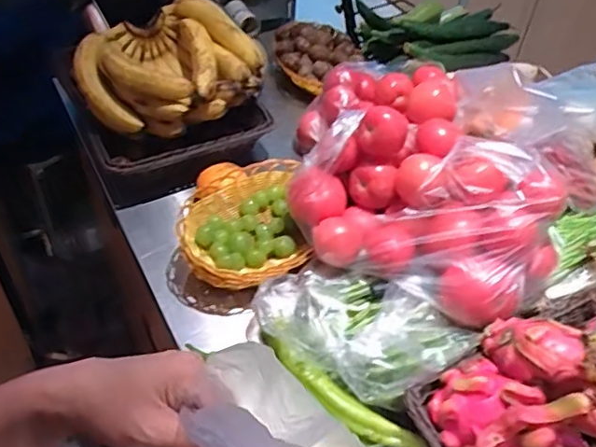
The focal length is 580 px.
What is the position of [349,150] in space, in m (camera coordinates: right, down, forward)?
(0.068, -0.097, 0.775)

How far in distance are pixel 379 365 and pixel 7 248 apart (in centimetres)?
115.9

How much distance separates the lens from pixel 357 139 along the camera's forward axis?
770 millimetres

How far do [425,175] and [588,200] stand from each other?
0.886ft

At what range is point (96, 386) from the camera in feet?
1.169

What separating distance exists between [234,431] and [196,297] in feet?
1.807

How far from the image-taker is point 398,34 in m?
1.113

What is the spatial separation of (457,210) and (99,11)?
1.113m

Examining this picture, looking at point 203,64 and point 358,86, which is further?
point 358,86

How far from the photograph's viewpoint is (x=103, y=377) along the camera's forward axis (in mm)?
361

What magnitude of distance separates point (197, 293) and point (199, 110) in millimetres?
278

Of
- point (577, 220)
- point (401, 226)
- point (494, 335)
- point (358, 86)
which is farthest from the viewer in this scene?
point (358, 86)

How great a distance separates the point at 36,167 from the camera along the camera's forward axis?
1500mm

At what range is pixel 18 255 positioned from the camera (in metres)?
1.529

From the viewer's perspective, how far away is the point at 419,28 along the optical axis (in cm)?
112.7

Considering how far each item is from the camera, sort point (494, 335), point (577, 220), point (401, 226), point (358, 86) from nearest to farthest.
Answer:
point (494, 335)
point (401, 226)
point (577, 220)
point (358, 86)

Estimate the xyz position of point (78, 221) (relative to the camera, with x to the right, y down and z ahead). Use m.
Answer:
(-0.628, -0.005, 1.652)

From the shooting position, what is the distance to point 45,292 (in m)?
1.544

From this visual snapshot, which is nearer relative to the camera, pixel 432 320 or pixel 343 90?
pixel 432 320

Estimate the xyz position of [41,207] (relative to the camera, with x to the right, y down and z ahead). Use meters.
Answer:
(-0.714, -0.044, 1.601)

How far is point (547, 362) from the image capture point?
0.591m

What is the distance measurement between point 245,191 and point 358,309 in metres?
0.262

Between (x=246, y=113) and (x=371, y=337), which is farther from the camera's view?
(x=246, y=113)
